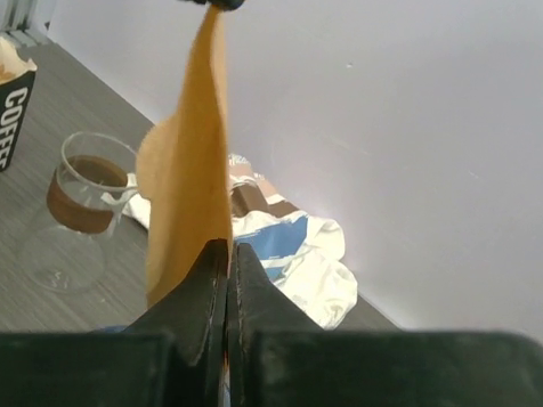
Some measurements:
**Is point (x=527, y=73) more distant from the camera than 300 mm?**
yes

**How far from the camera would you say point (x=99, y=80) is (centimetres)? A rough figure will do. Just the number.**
74

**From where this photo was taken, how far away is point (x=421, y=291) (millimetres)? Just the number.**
676

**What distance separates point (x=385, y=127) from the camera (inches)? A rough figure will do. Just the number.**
24

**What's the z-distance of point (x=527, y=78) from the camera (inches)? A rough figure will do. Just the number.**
21

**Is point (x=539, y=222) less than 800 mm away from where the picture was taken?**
yes

